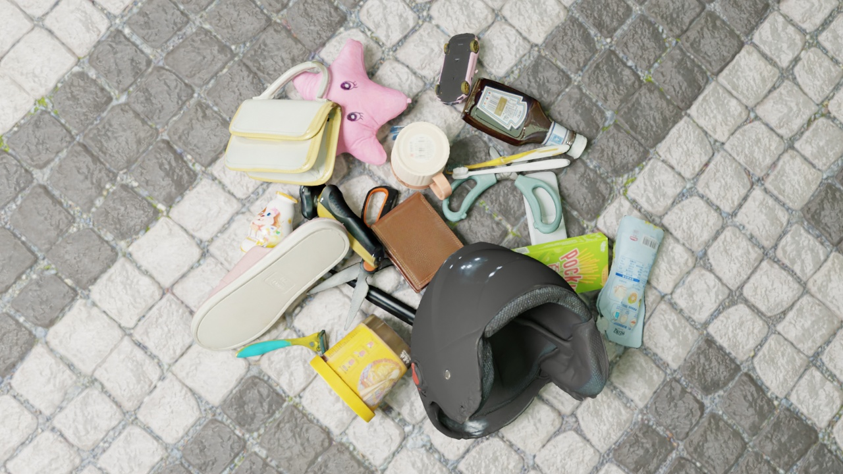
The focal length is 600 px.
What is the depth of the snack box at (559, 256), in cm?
91.8
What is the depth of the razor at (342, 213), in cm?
87.2
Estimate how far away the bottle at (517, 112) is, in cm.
93.9
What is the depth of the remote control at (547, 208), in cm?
94.1
